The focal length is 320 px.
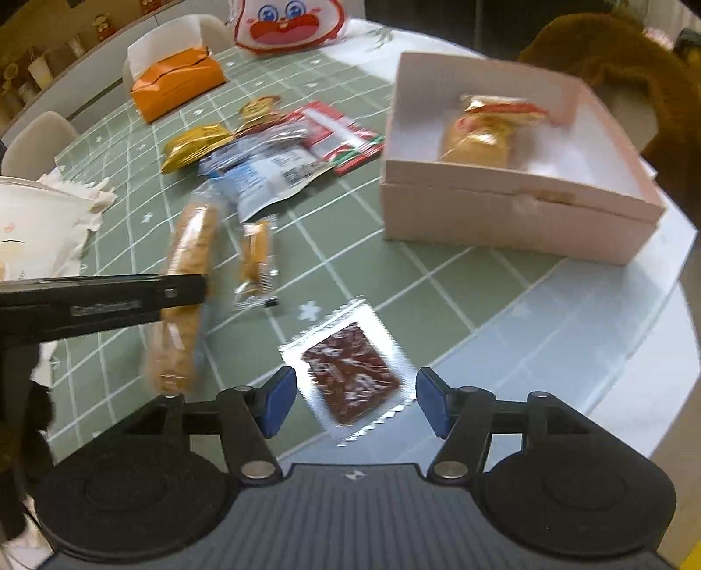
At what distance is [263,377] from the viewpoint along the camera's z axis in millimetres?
190

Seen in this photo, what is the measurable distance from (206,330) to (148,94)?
0.45 meters

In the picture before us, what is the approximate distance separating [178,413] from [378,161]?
0.25 metres

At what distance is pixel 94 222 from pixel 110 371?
0.706ft

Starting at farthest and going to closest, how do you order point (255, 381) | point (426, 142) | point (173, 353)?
point (426, 142), point (255, 381), point (173, 353)

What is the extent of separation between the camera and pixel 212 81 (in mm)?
418

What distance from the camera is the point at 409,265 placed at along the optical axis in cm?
21.4

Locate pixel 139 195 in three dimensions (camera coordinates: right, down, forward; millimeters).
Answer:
(-247, -116, 305)

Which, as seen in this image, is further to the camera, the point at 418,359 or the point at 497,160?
the point at 497,160

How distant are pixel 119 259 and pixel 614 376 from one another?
422 mm

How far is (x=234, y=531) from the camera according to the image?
0.129 ft

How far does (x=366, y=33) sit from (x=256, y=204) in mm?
477

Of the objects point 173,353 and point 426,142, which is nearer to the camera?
point 173,353

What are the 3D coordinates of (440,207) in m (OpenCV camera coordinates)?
(0.052, -0.054, 0.188)

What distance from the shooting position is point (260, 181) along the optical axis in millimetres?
252

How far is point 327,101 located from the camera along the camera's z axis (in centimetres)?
33.6

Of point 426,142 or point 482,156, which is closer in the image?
point 482,156

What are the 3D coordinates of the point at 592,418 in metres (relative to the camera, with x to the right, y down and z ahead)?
(0.145, 0.074, 0.150)

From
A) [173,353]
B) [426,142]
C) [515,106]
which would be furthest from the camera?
[426,142]

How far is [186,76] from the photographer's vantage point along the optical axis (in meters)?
0.39

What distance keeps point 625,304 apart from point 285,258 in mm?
254

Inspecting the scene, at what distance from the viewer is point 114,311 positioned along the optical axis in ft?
0.36

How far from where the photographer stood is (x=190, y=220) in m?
0.21
